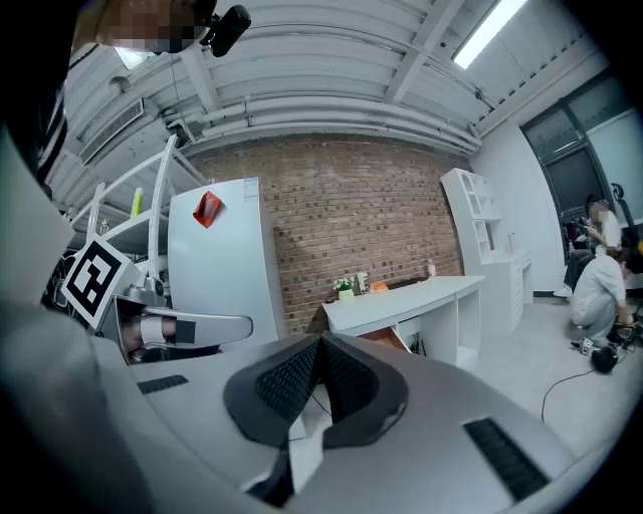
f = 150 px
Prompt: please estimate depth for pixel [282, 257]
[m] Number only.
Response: 1.24

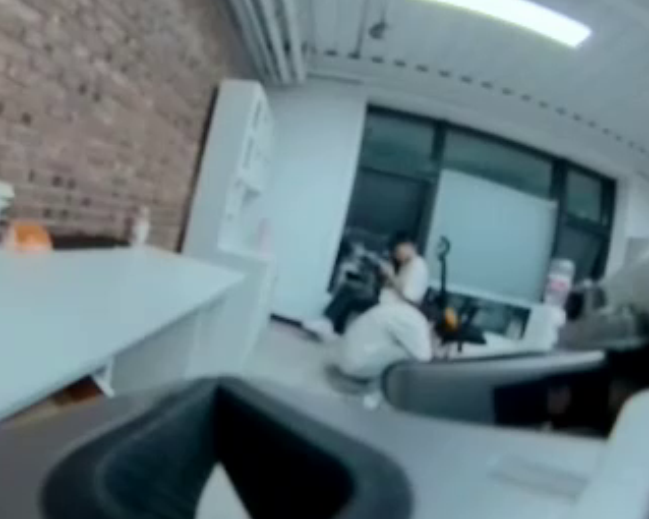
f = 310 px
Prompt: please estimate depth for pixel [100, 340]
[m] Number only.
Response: 0.39

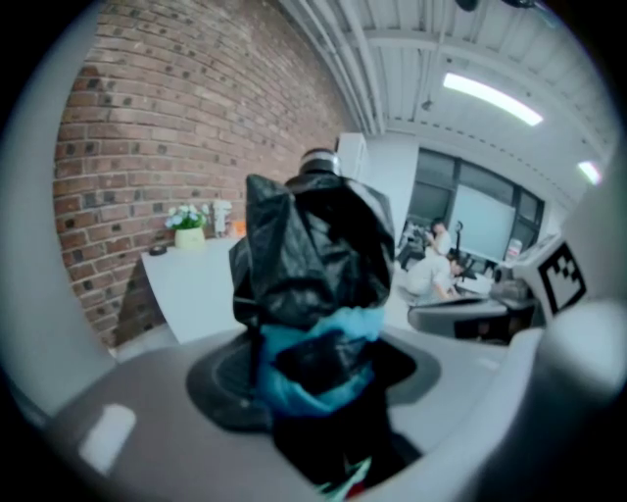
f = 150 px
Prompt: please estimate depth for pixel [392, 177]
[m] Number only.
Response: 2.33

